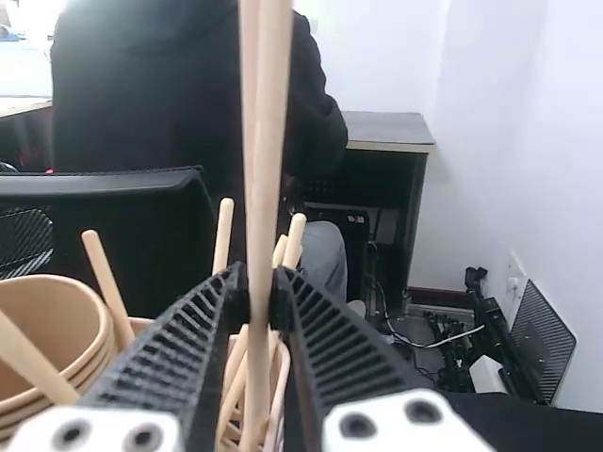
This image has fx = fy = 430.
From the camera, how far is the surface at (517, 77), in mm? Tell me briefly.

The distance from the camera to the surface at (517, 77) is 1201 millimetres.

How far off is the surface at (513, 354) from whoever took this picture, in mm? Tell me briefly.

The estimated depth of the surface at (513, 354) from the camera is 1010 millimetres.

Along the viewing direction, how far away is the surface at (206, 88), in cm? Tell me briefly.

The depth of the surface at (206, 88) is 65.1 centimetres.

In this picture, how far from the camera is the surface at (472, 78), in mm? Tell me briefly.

The camera is separated from the surface at (472, 78) by 1243 millimetres.

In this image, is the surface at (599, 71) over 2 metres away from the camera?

no

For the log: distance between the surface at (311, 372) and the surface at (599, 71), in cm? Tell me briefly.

The surface at (311, 372) and the surface at (599, 71) sit about 106.1 centimetres from each other.

